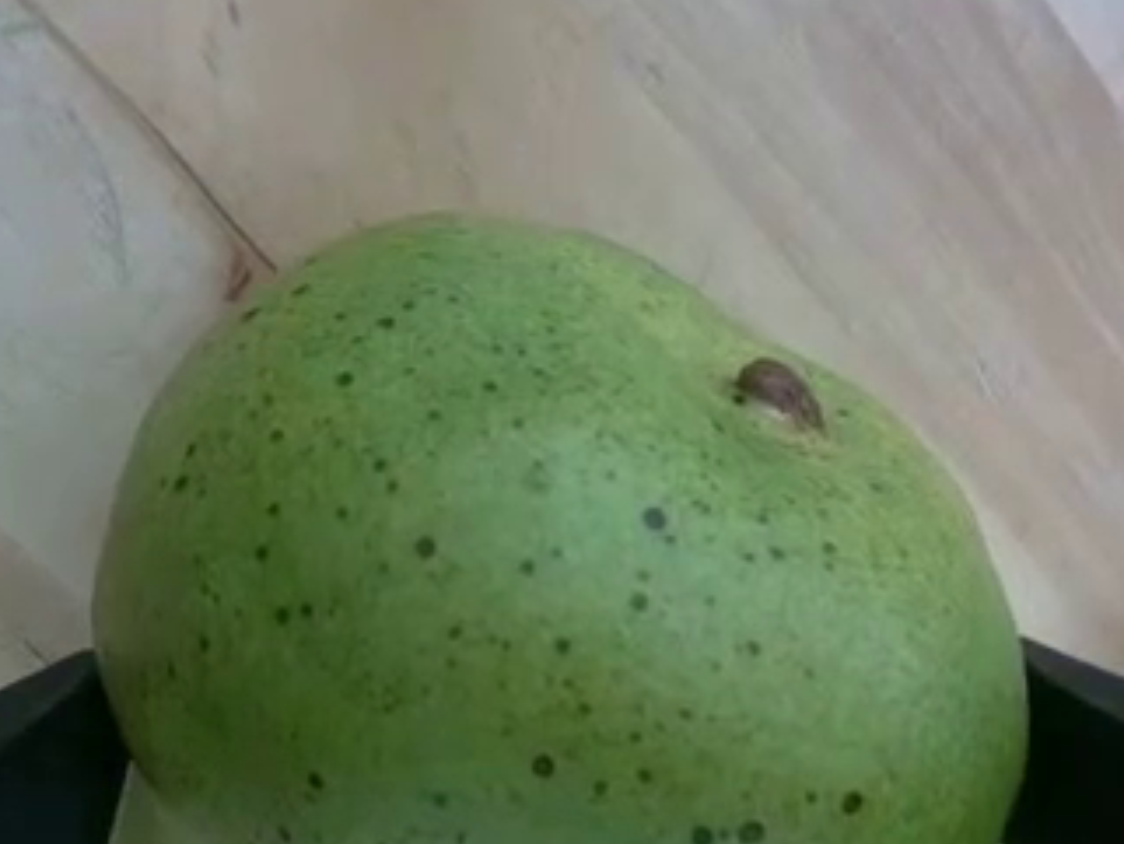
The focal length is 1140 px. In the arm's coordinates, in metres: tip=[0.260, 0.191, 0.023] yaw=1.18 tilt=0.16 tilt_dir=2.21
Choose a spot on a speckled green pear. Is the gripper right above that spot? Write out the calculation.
Speckled green pear: at (562, 646)
Spot straight below the gripper: (574, 706)
Gap right in the image ≈ -0.006 m
Gap up in the image ≈ 0.017 m
Image right, in the arm's axes = (cos(yaw), sin(yaw)) = (cos(1.18), sin(1.18)) = (0.381, 0.925)
Image up, in the arm's axes = (-sin(yaw), cos(yaw)) = (-0.925, 0.381)
Move = gap right × image right + gap up × image up = -0.006 × (0.381, 0.925) + 0.017 × (-0.925, 0.381) = (-0.018, 0.001) m
New position = tip + move = (0.260, 0.191) + (-0.018, 0.001) = (0.242, 0.192) m
Length of the move = √((-0.018)² + 0.001²) = 0.018 m
Lined up (within 0.02 m)? 0.018 < 0.02, so yes
